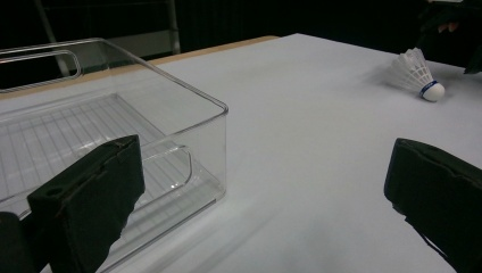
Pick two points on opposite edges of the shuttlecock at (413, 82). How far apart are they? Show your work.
Actual size ≈ 7.5 cm
Opposite edges: (397, 57), (424, 99)
Size in pixels = √((424 − 397)² + (99 − 57)²) = 50 px
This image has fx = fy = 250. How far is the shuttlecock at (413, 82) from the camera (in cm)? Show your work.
Distance = focal length × actual size / size in pixels = 250 × 7.5 / 50 = 37.5 cm
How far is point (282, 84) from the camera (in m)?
0.397
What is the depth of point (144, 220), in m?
0.158
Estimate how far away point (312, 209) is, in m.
0.194
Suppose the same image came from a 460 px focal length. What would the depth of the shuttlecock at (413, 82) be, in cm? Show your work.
Distance = focal length × actual size / size in pixels = 460 × 7.5 / 50 = 69.0 cm
